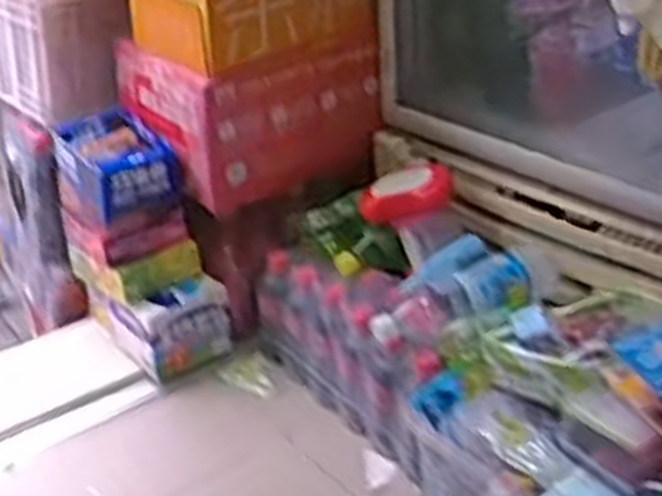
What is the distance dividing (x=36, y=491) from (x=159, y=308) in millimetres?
278

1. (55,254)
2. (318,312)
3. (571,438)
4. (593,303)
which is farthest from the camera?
(55,254)

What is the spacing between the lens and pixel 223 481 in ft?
3.995

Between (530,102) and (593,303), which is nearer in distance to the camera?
(593,303)

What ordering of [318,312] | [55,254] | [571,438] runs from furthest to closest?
[55,254] → [318,312] → [571,438]

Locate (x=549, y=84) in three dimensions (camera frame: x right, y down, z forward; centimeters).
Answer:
(26.9, -20.6, 132.5)

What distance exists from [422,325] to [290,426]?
224 mm

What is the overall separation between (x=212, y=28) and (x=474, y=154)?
1.233 ft

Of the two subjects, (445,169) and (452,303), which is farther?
(445,169)

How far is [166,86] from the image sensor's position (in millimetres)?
1330

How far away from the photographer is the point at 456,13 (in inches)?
52.36

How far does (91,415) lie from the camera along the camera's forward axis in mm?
1336

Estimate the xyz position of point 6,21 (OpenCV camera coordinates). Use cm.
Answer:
(-48.2, -33.6, 145.7)

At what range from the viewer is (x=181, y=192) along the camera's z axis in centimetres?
136.3

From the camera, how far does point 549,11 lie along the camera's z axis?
1272mm

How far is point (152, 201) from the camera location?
4.397 ft

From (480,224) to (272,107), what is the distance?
0.305m

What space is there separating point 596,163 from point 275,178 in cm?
41.6

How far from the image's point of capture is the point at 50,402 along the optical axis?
1.359 m

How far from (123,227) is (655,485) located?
69.9cm

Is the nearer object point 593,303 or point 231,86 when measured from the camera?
point 593,303

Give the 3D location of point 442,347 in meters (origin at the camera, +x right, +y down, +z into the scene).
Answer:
(0.118, 0.106, 1.165)

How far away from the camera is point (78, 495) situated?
3.974 ft
